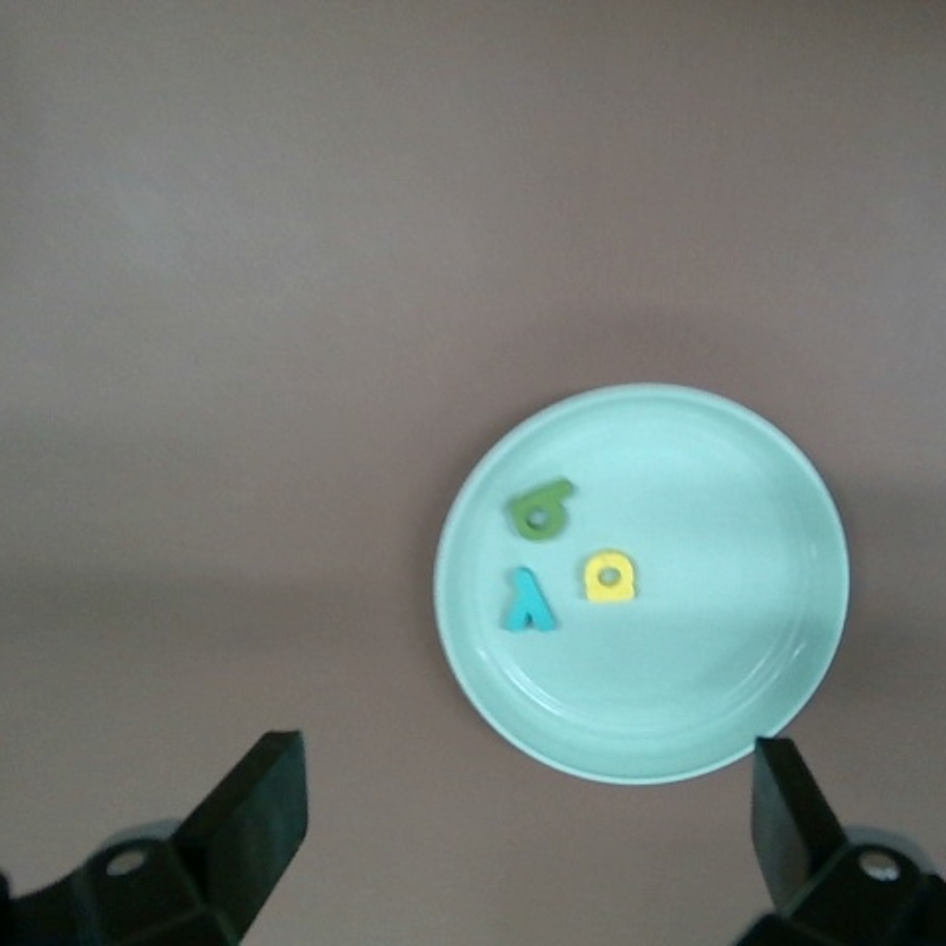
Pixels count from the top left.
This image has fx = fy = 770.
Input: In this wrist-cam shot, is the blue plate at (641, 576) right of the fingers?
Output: yes
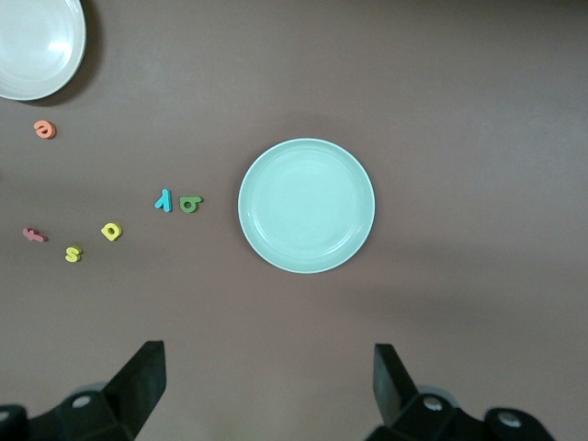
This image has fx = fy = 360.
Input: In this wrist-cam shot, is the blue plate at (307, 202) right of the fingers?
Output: yes
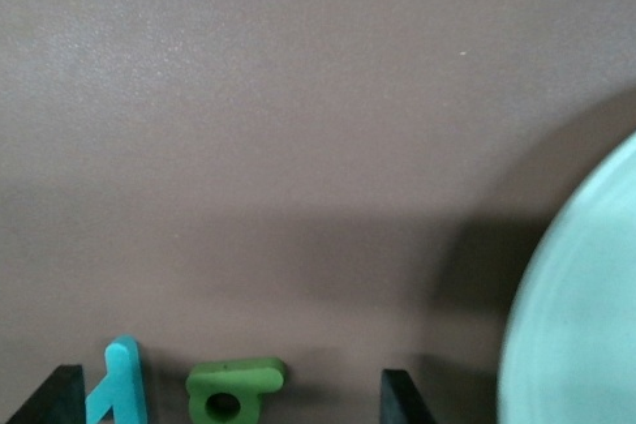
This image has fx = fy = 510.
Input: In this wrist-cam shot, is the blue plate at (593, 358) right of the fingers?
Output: yes
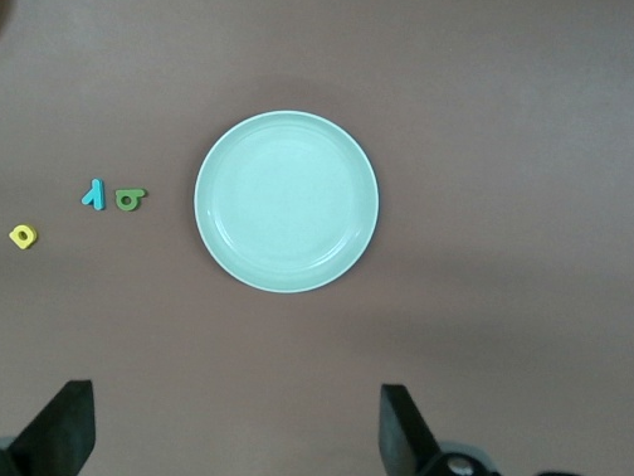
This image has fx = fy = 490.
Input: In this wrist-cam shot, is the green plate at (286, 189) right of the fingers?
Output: yes
